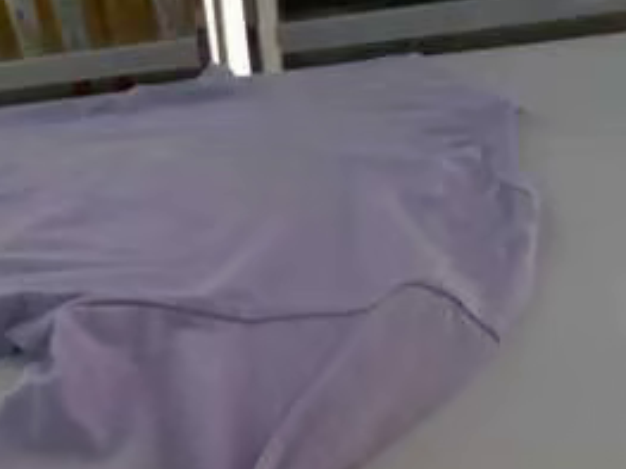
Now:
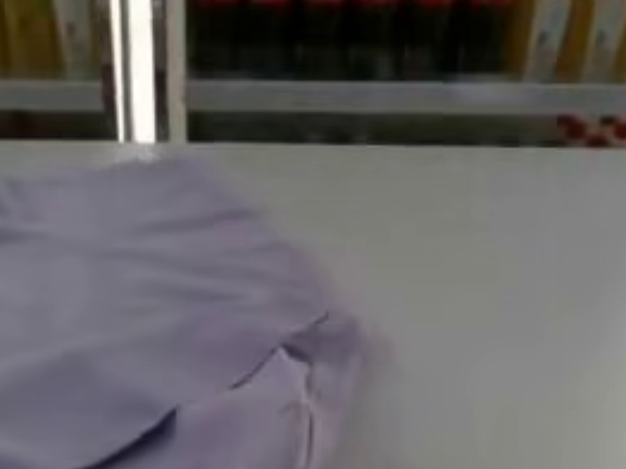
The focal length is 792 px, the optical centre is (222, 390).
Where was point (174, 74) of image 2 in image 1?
[267, 20]
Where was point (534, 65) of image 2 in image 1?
out of view
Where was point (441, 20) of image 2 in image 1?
out of view
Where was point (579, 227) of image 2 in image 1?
out of view
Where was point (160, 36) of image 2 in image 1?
out of view
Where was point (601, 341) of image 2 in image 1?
out of view
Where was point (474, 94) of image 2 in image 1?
out of view
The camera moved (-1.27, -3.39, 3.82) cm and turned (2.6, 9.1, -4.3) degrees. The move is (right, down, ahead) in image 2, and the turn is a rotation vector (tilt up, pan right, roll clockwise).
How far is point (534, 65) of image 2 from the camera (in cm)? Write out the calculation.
Match in image 1: out of view, so can't triangulate
Estimated depth: about 103.9 cm
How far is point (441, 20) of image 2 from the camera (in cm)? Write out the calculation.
Match in image 1: out of view, so can't triangulate
Estimated depth: about 101.8 cm
